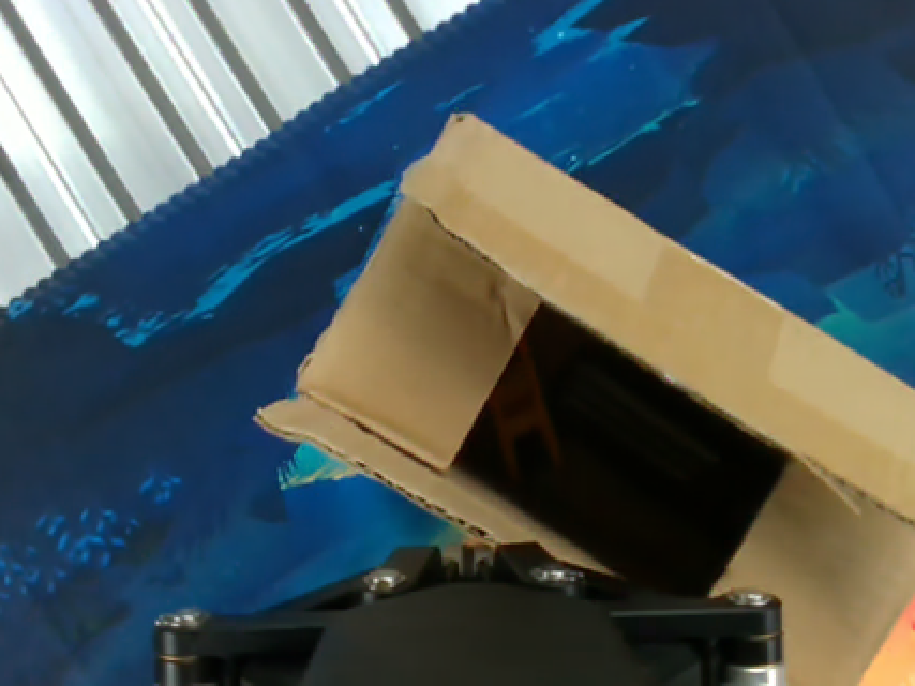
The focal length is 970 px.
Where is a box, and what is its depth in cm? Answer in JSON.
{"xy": [845, 481], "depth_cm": 28.0}
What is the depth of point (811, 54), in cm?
45.8
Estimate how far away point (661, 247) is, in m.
0.314
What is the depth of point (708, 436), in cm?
42.3
